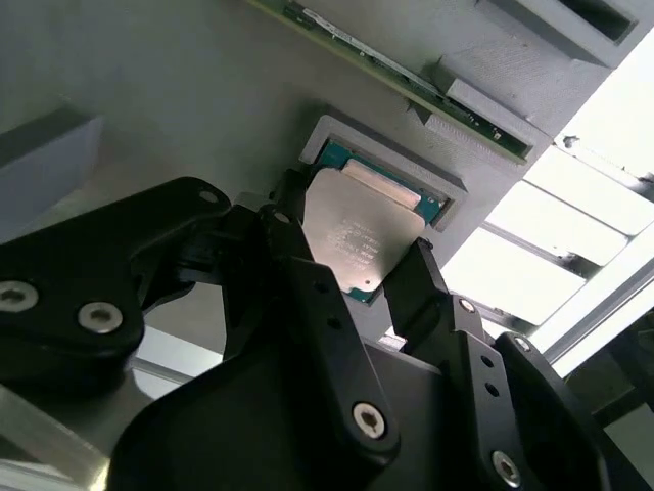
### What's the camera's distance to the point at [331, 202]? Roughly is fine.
0.14 meters

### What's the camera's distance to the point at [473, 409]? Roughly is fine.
0.07 meters

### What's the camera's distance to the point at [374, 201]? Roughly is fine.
0.14 meters

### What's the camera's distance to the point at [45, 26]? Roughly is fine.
0.13 meters

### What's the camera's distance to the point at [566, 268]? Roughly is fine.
0.18 meters

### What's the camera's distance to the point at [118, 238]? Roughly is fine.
0.08 meters

